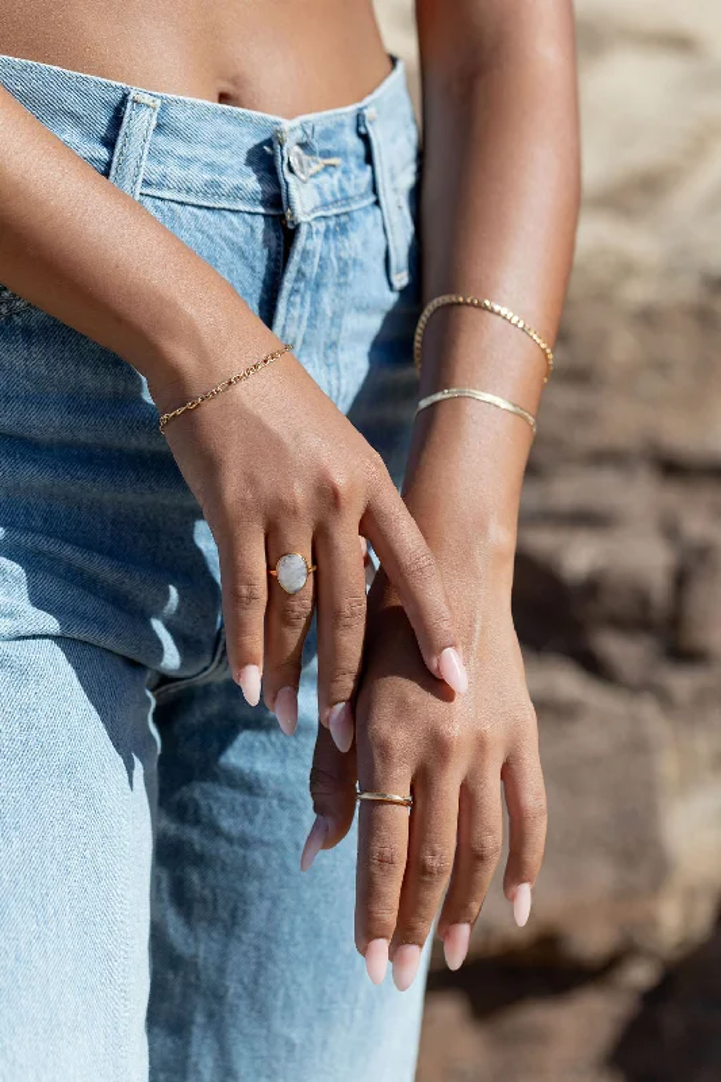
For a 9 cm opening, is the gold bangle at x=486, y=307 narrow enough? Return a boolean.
True
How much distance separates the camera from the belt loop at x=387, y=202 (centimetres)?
74.4 cm.
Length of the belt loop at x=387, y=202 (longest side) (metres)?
0.078 m.
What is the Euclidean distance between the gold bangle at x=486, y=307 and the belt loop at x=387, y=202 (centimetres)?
6.5 cm.
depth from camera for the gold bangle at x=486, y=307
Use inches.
28.4 in.
